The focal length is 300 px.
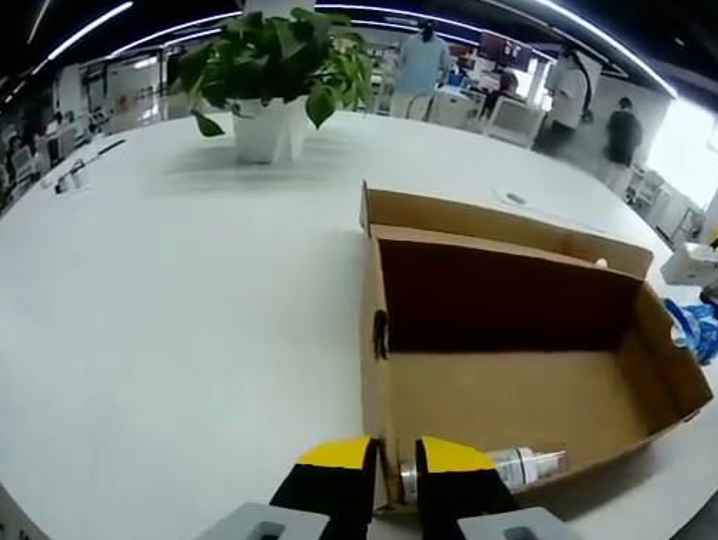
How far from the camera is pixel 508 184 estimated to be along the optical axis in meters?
0.586

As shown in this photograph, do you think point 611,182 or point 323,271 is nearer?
point 323,271

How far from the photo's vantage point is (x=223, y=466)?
0.501 feet

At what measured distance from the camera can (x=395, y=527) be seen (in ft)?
0.432

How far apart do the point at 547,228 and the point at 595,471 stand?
1.027 ft

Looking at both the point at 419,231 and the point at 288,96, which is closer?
the point at 419,231

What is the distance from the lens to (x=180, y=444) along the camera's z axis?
6.21 inches

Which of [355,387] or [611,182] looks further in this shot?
[611,182]

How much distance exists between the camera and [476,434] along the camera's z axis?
18.0 cm

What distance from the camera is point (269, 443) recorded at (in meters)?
0.171

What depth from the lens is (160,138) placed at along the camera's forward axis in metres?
0.706

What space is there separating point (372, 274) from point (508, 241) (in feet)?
0.863

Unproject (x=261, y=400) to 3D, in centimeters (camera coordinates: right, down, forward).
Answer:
(-7.3, 9.1, 19.4)

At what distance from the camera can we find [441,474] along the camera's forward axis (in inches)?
2.91

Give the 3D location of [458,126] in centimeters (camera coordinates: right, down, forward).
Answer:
(94.1, -145.5, 265.9)

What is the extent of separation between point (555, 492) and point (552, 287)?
6.71 inches

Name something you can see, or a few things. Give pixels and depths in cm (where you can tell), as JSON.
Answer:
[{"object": "small clear bottle", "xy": [519, 466]}, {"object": "potted green plant", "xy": [276, 62], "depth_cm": 35.7}, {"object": "brown cardboard shoe box", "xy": [527, 398], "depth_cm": 20.3}, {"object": "pack", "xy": [697, 330]}]

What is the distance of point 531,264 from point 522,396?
10.9 cm
